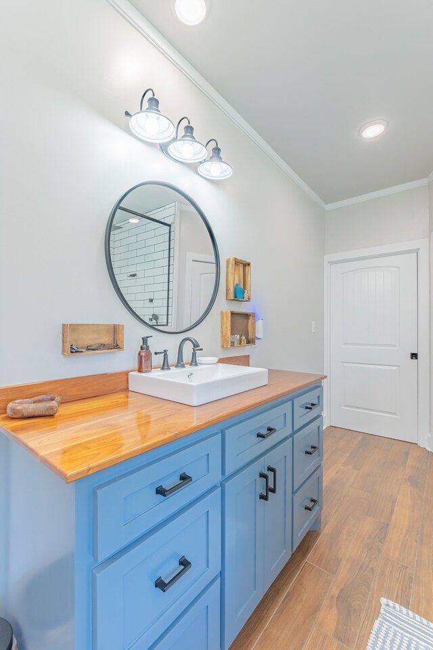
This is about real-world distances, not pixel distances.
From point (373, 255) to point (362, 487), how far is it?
2.30 meters

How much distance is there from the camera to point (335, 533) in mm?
1733

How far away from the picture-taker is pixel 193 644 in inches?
34.6

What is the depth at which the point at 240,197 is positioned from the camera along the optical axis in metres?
2.10

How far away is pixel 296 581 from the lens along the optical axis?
1.41 metres

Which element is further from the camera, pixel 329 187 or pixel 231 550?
pixel 329 187

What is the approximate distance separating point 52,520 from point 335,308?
340 cm

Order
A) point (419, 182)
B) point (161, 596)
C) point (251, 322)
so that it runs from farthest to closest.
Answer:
point (419, 182) → point (251, 322) → point (161, 596)

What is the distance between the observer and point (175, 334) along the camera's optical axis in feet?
5.25

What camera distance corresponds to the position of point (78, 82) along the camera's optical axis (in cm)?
120

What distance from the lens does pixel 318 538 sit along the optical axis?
170 cm

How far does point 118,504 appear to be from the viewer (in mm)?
668

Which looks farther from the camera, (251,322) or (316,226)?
(316,226)

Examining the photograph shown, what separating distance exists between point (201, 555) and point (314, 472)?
97 cm

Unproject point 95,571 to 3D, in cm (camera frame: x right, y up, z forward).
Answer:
(-25, -52, 63)

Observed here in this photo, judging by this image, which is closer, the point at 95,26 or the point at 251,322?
the point at 95,26

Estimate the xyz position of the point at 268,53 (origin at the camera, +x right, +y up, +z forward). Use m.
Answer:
(0.28, 1.45, 1.60)

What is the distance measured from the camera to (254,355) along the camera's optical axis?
222 centimetres

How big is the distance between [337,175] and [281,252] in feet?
3.38

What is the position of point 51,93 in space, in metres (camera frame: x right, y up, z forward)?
(-0.62, 0.87, 1.12)

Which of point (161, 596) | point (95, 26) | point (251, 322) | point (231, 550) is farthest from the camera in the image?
point (251, 322)

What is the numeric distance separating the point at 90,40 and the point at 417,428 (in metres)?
3.84

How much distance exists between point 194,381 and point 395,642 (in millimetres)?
1252
